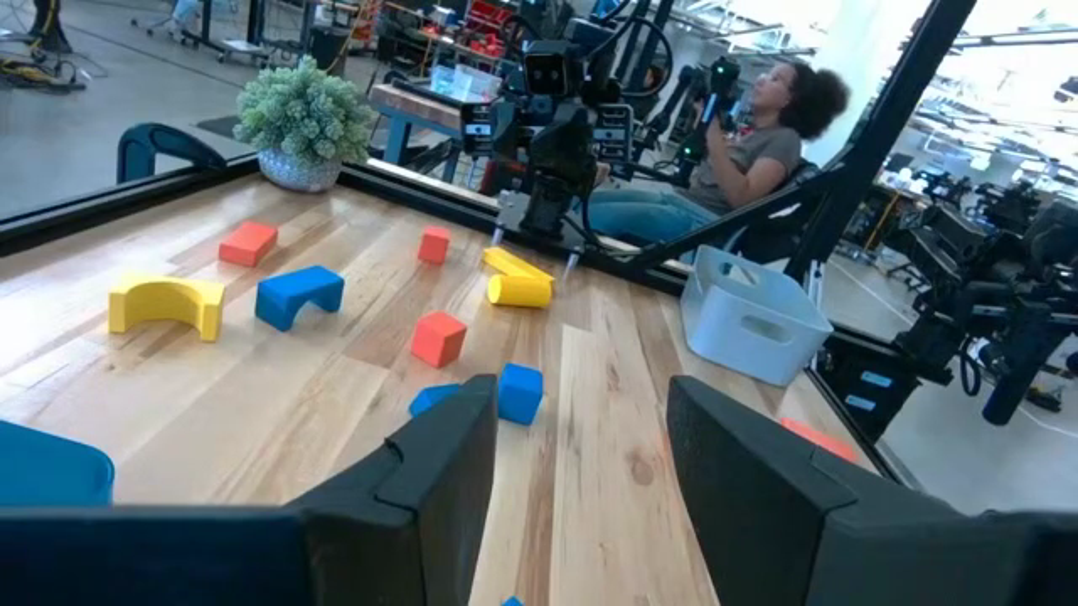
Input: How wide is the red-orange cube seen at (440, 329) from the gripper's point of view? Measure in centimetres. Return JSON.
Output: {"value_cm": 3.8}
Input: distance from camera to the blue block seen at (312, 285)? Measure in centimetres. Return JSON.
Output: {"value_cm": 41.8}
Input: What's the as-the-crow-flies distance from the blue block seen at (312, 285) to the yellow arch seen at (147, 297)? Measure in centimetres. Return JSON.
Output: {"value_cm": 10.5}
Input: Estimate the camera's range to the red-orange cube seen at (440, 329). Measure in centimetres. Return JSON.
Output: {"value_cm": 42.7}
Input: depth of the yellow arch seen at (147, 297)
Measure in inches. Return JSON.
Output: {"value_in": 14.1}
